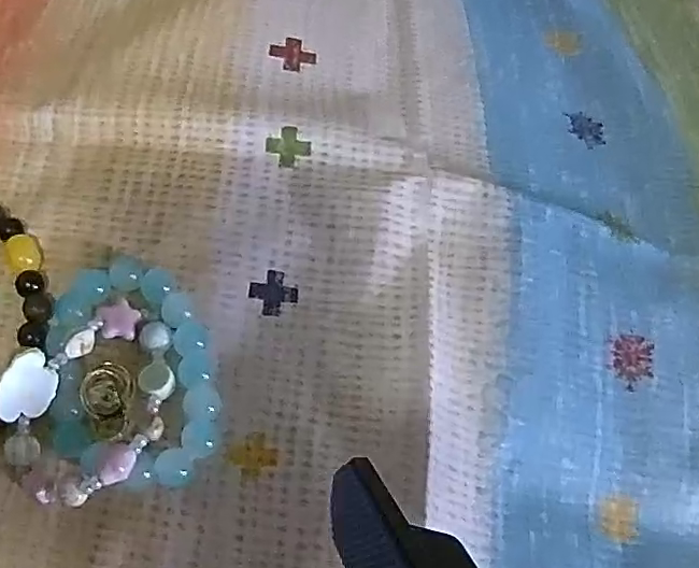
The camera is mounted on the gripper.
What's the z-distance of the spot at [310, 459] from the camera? roughly 191 mm
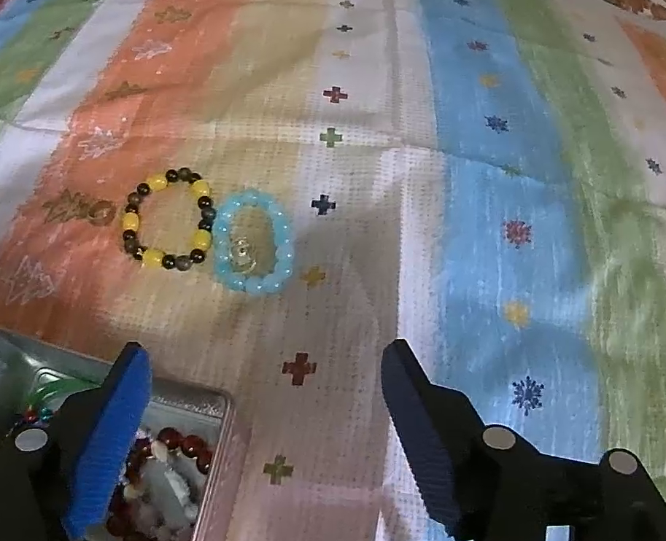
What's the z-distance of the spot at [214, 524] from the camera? roughly 159 mm
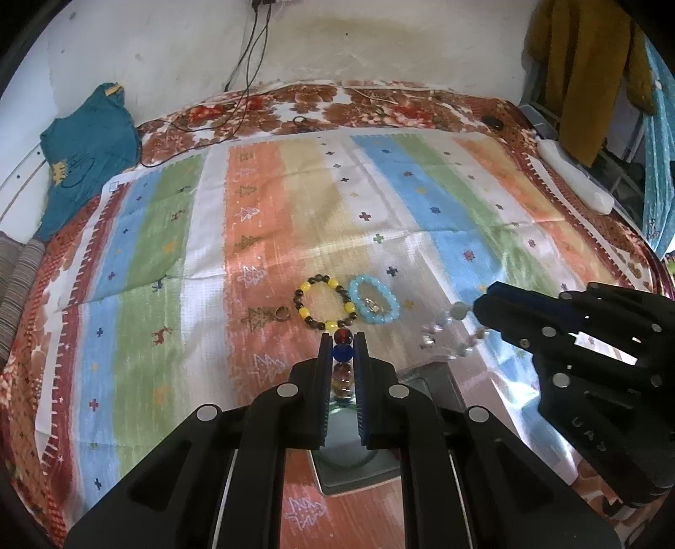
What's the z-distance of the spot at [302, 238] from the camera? roughly 381 mm
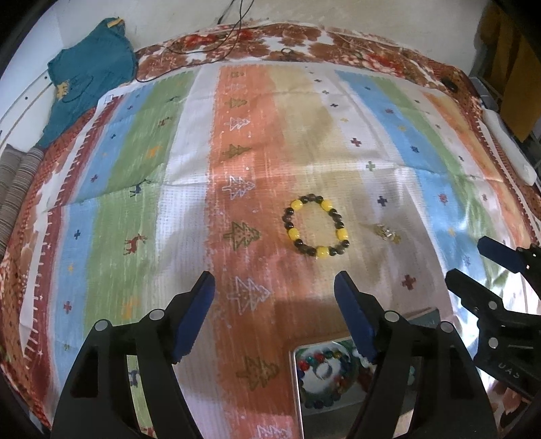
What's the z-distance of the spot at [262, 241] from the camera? roughly 228 mm
